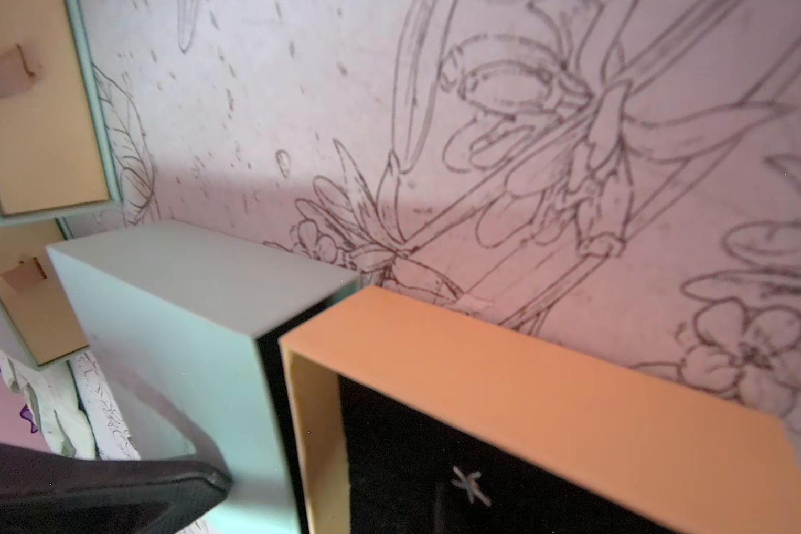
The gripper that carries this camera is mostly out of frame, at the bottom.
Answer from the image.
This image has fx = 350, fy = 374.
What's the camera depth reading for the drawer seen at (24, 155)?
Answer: That's 0.118 metres.
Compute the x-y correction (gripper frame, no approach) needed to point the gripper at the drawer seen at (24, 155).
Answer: Shift 0.138 metres left and 0.076 metres up.
